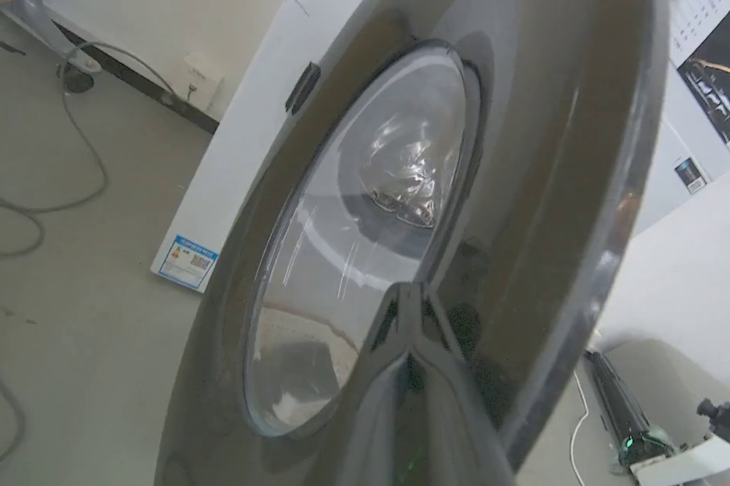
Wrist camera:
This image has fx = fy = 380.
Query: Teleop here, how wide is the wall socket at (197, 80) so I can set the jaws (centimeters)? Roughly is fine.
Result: I'd put it at 11 cm.
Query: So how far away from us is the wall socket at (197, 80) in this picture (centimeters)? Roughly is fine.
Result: Roughly 93 cm.
